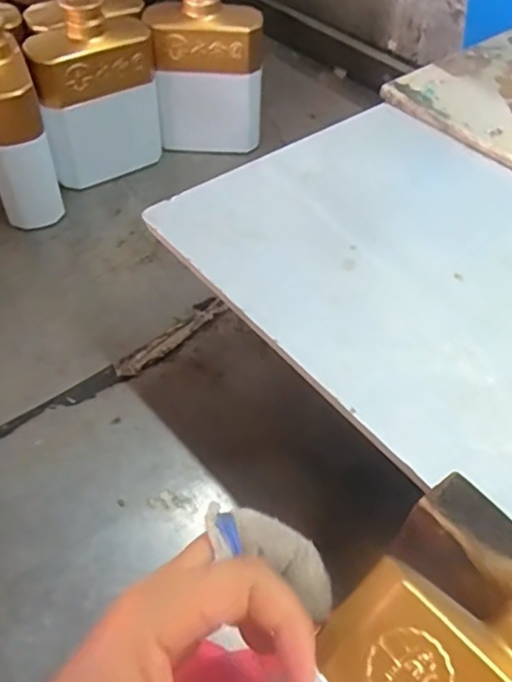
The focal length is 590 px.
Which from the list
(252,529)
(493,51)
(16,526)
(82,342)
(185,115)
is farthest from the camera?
(185,115)

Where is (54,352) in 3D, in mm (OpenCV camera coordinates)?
(-157, 8, 459)

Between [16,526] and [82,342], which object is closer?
[16,526]

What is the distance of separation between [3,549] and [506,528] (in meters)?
0.28

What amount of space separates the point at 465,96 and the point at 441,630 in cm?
40.7

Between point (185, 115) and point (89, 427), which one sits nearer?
point (89, 427)

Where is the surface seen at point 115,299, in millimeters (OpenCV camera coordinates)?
(-119, -35, 497)

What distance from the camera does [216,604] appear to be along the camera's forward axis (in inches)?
7.94

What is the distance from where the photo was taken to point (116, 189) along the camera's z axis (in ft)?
1.93

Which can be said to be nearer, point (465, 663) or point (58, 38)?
point (465, 663)

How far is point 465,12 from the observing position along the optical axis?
598mm

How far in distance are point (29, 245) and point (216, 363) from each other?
21.8cm

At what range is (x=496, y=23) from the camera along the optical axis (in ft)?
1.97

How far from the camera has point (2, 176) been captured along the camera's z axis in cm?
49.2

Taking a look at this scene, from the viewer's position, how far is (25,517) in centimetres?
37.1

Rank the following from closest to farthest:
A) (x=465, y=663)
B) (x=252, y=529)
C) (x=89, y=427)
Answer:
1. (x=465, y=663)
2. (x=252, y=529)
3. (x=89, y=427)

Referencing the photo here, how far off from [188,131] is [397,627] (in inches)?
19.92

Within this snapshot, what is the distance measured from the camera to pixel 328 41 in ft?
2.43

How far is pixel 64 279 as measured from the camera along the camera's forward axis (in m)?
0.51

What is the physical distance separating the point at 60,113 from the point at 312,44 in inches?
14.76

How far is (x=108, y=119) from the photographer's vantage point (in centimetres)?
54.4

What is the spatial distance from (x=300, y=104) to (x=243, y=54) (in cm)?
26.2

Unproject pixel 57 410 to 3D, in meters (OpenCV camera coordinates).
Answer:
(-0.144, 0.050, 0.428)
